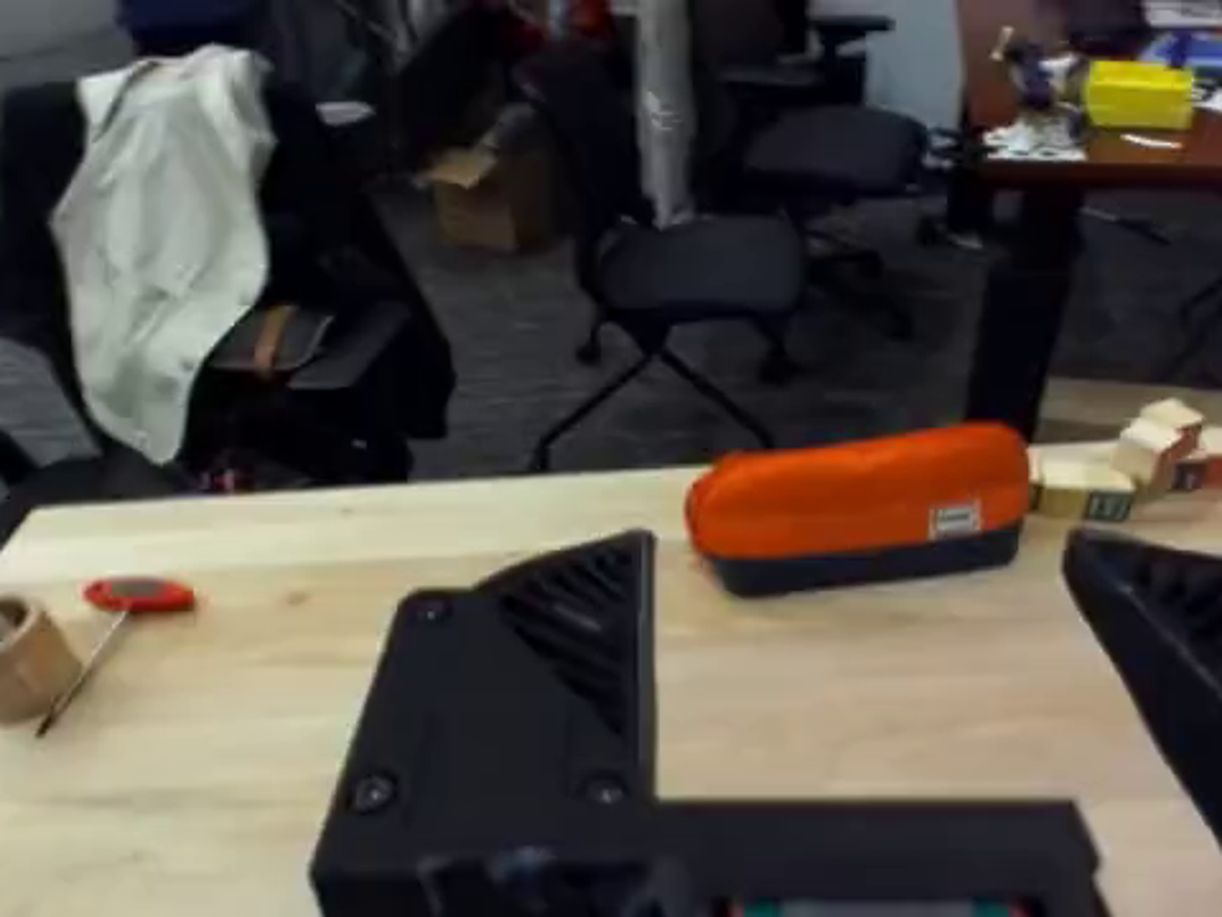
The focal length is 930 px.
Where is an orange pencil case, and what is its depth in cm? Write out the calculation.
Position in the image: (897, 508)
Opposite edges: (691, 532), (1027, 490)
Size in pixels = sqrt((1027 - 691)^2 + (532 - 490)^2) = 339 px
Actual size: about 23.0 cm
Depth = focal length * actual size / size in pixels = 930 * 23.0 / 339 = 63.1 cm
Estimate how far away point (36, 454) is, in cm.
216.1
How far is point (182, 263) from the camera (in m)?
1.204
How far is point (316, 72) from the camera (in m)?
3.494
